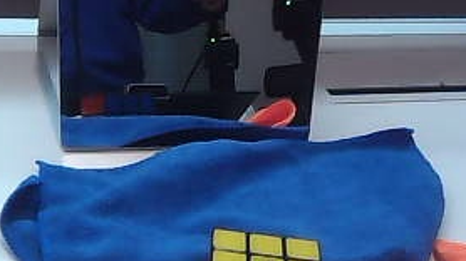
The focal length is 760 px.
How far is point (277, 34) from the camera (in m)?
0.572
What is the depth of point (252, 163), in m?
0.538
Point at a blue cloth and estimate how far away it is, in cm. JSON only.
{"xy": [106, 238], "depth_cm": 42.5}
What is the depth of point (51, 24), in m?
0.690
